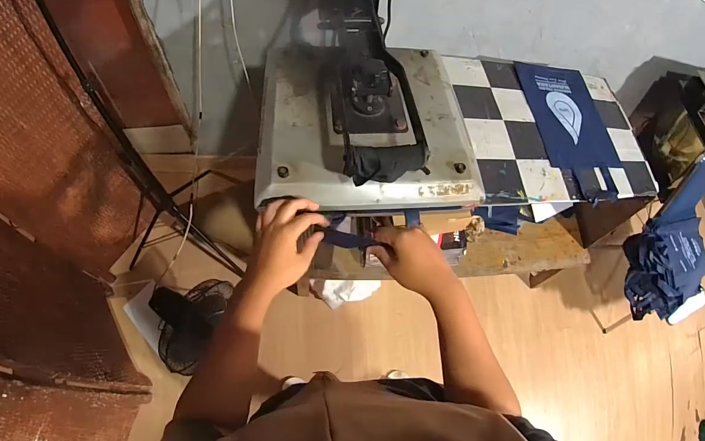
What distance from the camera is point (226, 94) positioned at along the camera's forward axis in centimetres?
129.5

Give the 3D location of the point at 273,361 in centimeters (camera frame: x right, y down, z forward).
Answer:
(-31.7, 60.2, 145.0)

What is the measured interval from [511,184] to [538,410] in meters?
1.244

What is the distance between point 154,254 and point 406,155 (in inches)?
56.01

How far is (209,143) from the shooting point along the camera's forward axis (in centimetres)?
158.2

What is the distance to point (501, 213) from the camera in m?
1.363

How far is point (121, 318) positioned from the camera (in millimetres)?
1333

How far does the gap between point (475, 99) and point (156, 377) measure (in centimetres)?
162.0

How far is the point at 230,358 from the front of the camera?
41.0 cm

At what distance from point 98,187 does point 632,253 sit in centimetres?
211.3

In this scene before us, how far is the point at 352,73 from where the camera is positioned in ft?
2.012

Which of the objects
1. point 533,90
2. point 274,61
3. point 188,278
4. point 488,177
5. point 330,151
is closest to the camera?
point 330,151

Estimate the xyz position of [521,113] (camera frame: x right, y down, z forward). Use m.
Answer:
(0.499, -0.291, 0.959)

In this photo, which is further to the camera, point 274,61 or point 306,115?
point 274,61

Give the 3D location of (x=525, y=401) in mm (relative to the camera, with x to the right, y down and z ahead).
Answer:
(821, 878, 1447)

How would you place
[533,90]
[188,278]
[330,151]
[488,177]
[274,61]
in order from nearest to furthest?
[330,151] < [274,61] < [488,177] < [533,90] < [188,278]

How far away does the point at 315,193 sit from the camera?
56.5cm

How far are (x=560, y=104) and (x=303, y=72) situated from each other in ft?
2.766

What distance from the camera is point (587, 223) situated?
1.334 m

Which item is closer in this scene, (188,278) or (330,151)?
(330,151)

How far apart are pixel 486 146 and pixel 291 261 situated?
639mm

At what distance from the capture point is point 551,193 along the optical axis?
84.6 cm

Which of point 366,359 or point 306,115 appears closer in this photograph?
point 306,115
